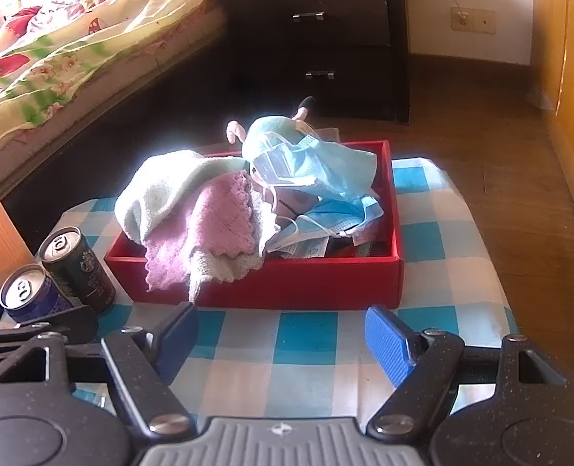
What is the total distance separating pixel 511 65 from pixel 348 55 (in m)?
0.662

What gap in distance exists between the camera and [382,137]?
1046 millimetres

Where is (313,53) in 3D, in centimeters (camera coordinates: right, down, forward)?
(7.8, -52.4, 103.1)

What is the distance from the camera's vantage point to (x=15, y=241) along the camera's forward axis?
32.2 cm

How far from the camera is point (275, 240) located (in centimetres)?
31.1

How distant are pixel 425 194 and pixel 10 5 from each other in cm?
266.5

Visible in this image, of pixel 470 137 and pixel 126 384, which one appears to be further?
pixel 470 137

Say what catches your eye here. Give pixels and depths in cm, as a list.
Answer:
- pink cloth (216, 219): 32.2 cm
- teal plush toy (272, 125): 37.7 cm
- red box (314, 279): 31.7 cm
- pale green towel (159, 188): 35.6 cm

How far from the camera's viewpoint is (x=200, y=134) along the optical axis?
105.5cm

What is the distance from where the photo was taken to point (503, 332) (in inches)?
11.50

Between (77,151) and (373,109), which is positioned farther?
(373,109)

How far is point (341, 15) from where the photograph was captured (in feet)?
2.997

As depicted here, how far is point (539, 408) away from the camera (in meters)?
0.054

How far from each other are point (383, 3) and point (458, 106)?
18.16 inches

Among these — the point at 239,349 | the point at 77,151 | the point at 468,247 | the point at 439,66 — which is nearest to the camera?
the point at 239,349

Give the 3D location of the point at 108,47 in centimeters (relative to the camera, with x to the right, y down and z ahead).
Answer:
(-39.1, -40.4, 70.1)

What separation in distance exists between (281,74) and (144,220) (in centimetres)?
92.0

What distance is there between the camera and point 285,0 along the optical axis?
938 mm
